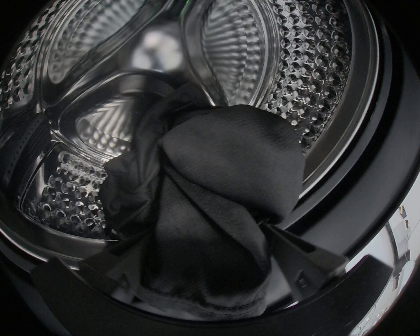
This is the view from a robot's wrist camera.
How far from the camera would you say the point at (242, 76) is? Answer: 197 millimeters
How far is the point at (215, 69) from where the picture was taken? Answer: 164 millimeters
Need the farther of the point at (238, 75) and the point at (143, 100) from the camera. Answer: the point at (238, 75)
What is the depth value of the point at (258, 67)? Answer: 184 millimeters
